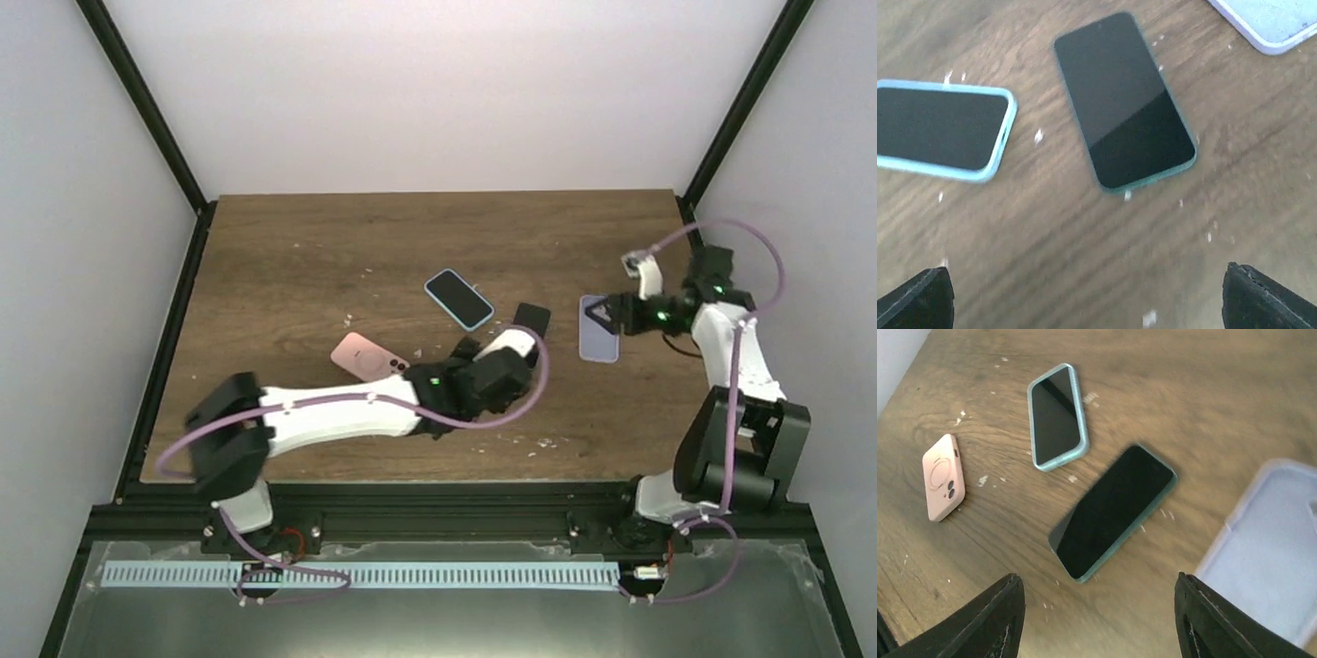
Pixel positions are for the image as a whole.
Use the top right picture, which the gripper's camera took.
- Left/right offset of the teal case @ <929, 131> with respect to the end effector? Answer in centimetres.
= 13 to the left
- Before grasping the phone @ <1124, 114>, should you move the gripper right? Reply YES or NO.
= YES
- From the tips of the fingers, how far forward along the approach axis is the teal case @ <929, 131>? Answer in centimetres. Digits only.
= 21
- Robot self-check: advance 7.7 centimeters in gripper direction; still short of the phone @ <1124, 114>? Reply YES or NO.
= YES
